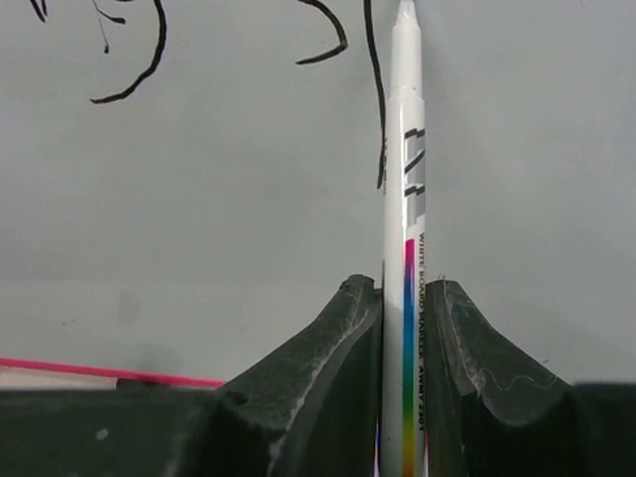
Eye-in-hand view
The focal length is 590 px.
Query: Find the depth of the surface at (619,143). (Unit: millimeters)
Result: 172 mm
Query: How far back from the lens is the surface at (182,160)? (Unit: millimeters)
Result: 216 mm
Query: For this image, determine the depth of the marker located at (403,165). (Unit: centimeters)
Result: 14.0 cm
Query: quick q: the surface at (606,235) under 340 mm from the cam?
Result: yes
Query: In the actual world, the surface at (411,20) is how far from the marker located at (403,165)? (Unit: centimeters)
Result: 3.9 cm
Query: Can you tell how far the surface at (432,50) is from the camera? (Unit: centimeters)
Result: 16.6 cm
